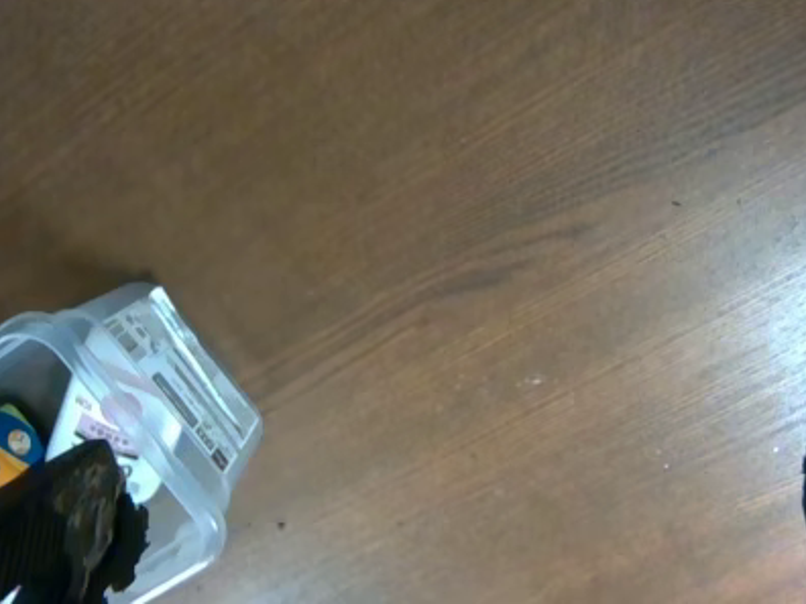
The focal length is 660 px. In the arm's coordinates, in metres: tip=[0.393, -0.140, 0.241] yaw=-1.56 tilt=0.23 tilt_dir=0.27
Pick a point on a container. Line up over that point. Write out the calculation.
Container: at (121, 342)
Going straight down, the gripper lands at: (470, 204)
Gap right in the image ≈ -0.158 m
Gap up in the image ≈ -0.055 m
Image right, in the arm's axes = (cos(yaw), sin(yaw)) = (cos(-1.56), sin(-1.56)) = (0.011, -1.000)
Image up, in the arm's axes = (-sin(yaw), cos(yaw)) = (1.000, 0.011)
Move = gap right × image right + gap up × image up = -0.158 × (0.011, -1.000) + (-0.055) × (1.000, 0.011) = (-0.057, 0.157) m
New position = tip + move = (0.393, -0.140) + (-0.057, 0.157) = (0.336, 0.017) m
Length of the move = √((-0.057)² + 0.157²) = 0.167 m
Already lined up (within 0.02 m)? 0.167 ≥ 0.02, so no
